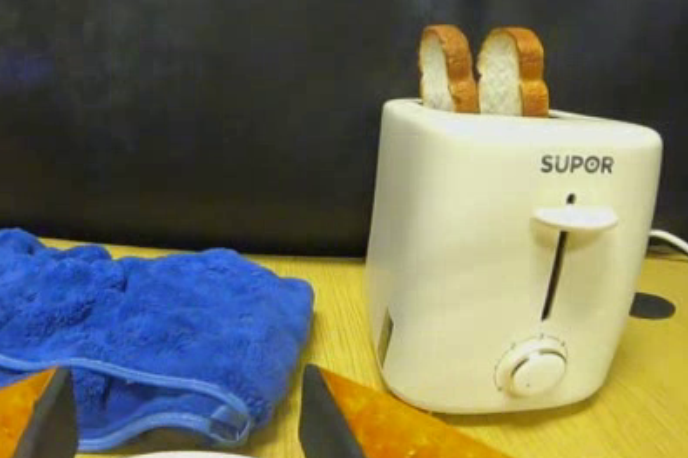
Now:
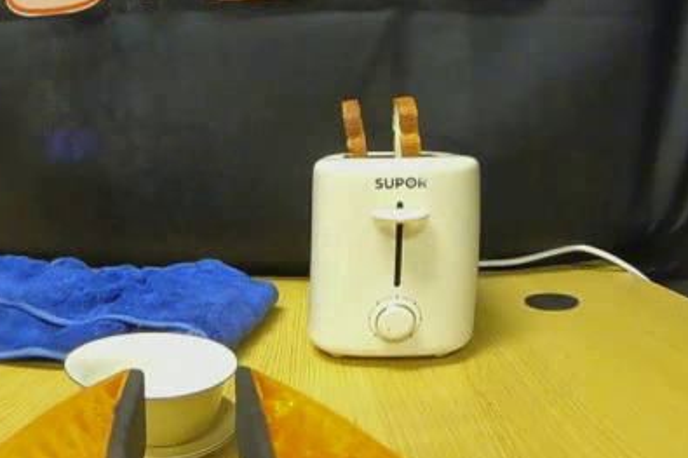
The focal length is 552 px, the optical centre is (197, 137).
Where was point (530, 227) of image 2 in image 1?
hidden
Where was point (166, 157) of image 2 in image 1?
[151, 96]
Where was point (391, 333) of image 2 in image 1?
[527, 390]
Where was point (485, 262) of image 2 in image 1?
hidden
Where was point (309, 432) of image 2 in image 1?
on the gripper
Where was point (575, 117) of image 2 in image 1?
[670, 77]
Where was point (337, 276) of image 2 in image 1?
[444, 294]
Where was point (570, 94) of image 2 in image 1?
[667, 49]
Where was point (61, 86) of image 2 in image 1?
out of view
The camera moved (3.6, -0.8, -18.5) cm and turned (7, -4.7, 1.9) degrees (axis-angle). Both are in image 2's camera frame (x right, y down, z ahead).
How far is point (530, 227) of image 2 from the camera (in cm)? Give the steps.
Same point in image 1: hidden, so can't triangulate
Depth by eye ≈ 55.8 cm
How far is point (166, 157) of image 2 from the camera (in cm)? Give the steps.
Same point in image 1: (151, 96)
Lens distortion: small
Without the rotation = (151, 96) rotated by (-7, 4.7, -1.9) degrees = (196, 164)
Shift in x = 196 - 166 = 30 px
Pixels from centre = 196 - 197 = -1 px
Depth = (focal length × move right - pixels from centre × move ahead) / shift = (552 × 3.6 - (-1) × (-18.5)) / 30 = (1987.2 - 18.5) / 30 = 1968.7 / 30 = 65.6 cm
